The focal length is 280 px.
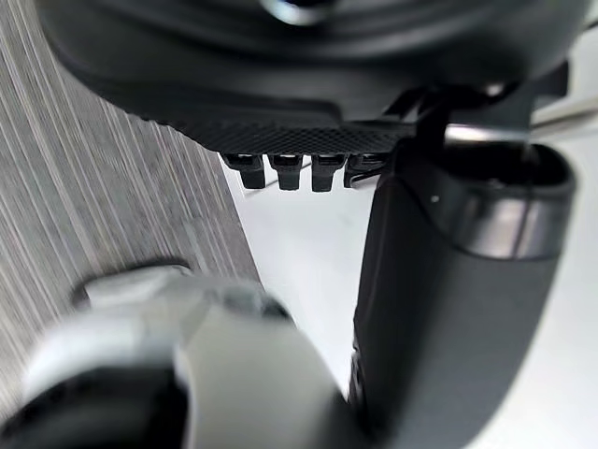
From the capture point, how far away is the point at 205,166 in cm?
53.9

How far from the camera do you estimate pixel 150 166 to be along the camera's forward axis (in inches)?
19.63

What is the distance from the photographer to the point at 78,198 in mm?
457

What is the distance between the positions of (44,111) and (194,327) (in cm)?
58.3

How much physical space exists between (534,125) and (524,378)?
0.152 m

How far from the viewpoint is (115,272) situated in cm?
48.7

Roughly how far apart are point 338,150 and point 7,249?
596mm

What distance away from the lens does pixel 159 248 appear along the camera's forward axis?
514 mm

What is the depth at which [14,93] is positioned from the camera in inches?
16.18

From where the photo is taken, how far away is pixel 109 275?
1.587 feet

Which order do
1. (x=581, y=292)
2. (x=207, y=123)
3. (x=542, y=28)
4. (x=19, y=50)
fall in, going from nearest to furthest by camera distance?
(x=542, y=28), (x=207, y=123), (x=581, y=292), (x=19, y=50)

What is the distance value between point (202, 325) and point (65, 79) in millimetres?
594

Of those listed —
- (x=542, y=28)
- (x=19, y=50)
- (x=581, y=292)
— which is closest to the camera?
(x=542, y=28)

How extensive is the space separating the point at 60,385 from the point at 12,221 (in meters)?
0.559

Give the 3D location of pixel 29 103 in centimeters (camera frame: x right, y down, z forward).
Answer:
(-44.2, -21.1, 42.0)

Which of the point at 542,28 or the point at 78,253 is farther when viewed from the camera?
the point at 78,253

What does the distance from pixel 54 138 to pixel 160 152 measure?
0.151 meters

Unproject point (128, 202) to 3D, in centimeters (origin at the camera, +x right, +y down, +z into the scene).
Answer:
(-32.5, -6.4, 48.7)

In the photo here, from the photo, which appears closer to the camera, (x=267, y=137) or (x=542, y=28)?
(x=542, y=28)

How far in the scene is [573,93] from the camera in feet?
0.379

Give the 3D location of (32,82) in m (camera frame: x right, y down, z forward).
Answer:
(-0.439, -0.244, 0.419)

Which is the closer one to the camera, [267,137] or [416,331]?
[416,331]

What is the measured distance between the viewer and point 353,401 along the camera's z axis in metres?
0.066
